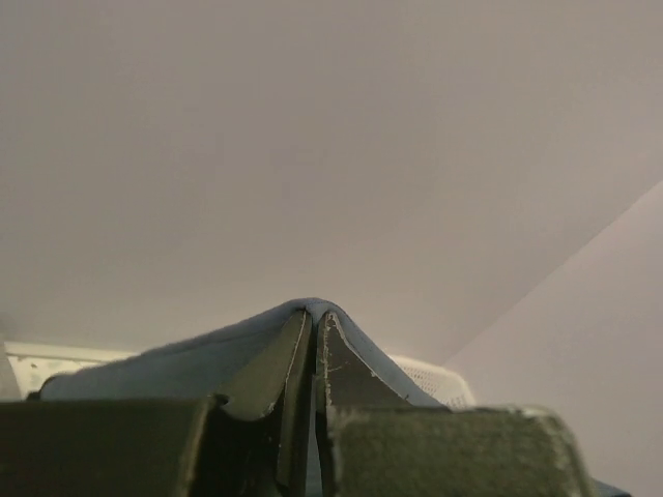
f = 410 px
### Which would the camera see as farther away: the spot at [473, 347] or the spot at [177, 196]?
the spot at [473, 347]

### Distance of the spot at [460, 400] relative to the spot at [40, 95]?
about 95.3 centimeters

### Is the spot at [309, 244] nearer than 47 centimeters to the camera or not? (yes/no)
no

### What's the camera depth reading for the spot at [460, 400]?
about 95.3 centimeters

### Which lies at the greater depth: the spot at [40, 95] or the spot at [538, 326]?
the spot at [538, 326]

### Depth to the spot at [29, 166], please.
about 44.1 centimeters

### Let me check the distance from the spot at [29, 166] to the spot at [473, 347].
about 94.4 centimeters

